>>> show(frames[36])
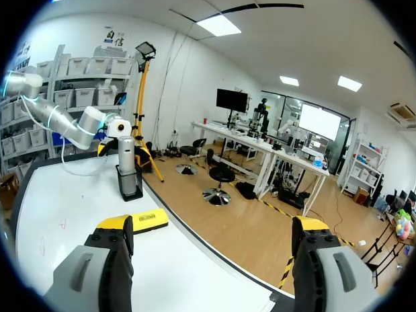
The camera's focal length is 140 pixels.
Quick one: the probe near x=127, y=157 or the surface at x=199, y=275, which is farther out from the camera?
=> Probably the probe near x=127, y=157.
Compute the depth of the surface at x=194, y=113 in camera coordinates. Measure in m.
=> About 3.24 meters from the camera.
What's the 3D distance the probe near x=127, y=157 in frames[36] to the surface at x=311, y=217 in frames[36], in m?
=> 2.36 meters or so.
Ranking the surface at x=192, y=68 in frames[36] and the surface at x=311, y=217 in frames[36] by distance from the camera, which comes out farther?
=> The surface at x=192, y=68 in frames[36], I'd say.
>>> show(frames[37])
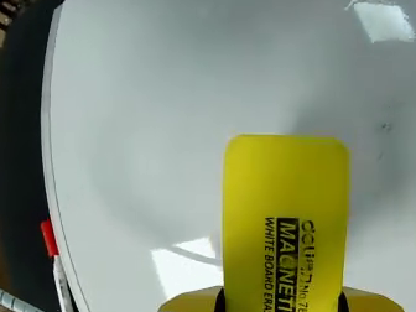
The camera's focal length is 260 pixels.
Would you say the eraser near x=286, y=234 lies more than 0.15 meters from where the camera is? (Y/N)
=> N
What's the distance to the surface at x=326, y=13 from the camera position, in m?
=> Roughly 0.21 meters.
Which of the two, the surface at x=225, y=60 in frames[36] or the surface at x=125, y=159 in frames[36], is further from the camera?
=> The surface at x=225, y=60 in frames[36] is farther.
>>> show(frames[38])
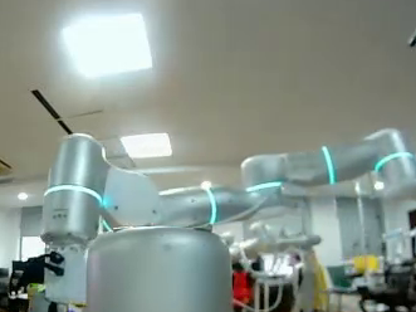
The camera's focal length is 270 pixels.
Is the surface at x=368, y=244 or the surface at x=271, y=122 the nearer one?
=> The surface at x=271, y=122 is in front.
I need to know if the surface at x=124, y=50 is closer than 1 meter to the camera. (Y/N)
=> N
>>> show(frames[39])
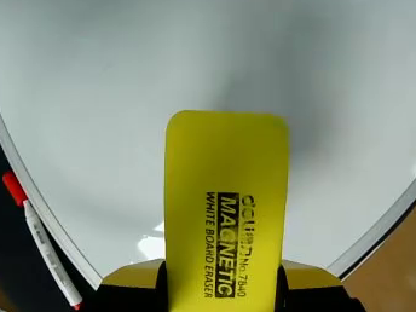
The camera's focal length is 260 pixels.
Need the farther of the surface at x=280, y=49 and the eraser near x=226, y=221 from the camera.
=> I'd go with the surface at x=280, y=49.
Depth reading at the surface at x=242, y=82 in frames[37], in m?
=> 0.22 meters or so.
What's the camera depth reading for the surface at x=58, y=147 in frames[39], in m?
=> It's about 0.20 meters away.
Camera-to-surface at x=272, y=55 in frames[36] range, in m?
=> The camera is 2.46 meters from the surface at x=272, y=55 in frames[36].
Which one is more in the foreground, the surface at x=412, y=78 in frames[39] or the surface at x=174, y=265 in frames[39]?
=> The surface at x=174, y=265 in frames[39] is nearer the lens.
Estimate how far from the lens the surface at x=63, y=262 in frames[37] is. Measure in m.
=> It's about 0.24 meters away.
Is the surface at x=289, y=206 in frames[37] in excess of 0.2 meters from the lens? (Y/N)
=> N
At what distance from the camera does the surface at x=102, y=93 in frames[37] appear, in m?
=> The surface at x=102, y=93 in frames[37] sits about 0.25 meters away.
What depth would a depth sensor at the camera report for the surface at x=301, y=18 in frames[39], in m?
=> 0.19 meters, roughly.
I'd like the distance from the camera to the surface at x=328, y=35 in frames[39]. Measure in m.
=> I'd say 0.19 meters.
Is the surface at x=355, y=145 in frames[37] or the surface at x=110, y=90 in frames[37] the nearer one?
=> The surface at x=355, y=145 in frames[37] is nearer.
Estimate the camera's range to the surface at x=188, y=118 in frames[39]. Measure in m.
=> Roughly 0.09 meters.
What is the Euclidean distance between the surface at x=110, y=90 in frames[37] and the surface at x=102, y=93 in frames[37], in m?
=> Approximately 0.01 meters.
